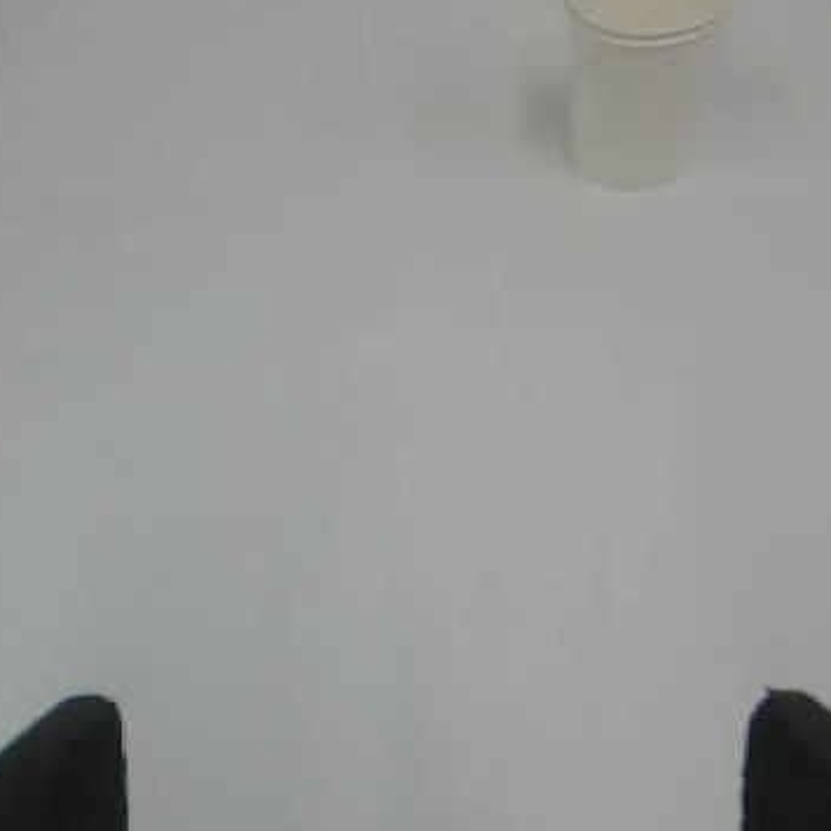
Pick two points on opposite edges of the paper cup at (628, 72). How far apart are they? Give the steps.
Physical span ≈ 5.8 cm
Opposite edges: (572, 72), (710, 72)
Span in pixels = 710 − 572 = 138 px
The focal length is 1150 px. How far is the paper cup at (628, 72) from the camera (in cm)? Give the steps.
Distance = focal length × physical span ÷ span in pixels = 1150 × 5.8 ÷ 138 = 48.3 cm
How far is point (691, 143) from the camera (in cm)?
52.0
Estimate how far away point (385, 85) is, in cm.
59.0
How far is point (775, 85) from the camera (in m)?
0.576
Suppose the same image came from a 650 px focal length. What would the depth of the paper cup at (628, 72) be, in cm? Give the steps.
Distance = focal length × physical span ÷ span in pixels = 650 × 5.8 ÷ 138 = 27.3 cm
